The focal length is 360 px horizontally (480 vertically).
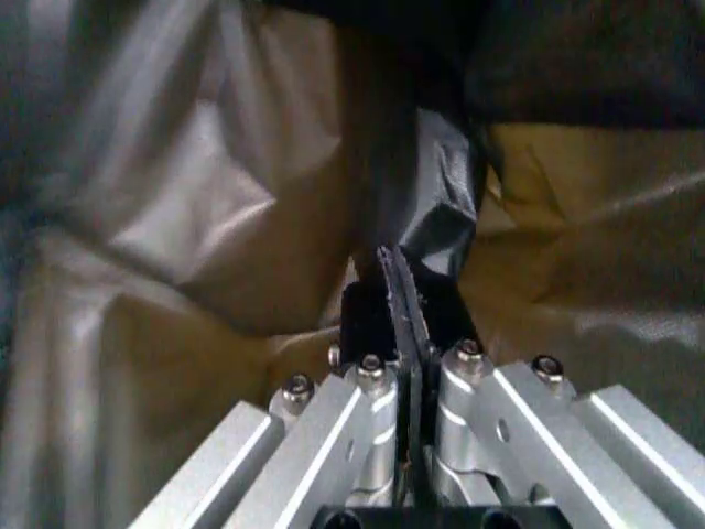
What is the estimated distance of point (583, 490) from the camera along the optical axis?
5.8 centimetres

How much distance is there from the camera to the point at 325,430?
7.1 cm

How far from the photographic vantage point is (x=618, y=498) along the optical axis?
5.7 centimetres

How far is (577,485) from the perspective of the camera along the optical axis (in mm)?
59

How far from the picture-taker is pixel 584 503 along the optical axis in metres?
0.058

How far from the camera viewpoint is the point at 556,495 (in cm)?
6.3

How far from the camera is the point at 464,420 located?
0.297 feet

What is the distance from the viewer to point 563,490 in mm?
62

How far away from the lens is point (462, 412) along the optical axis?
0.295 ft
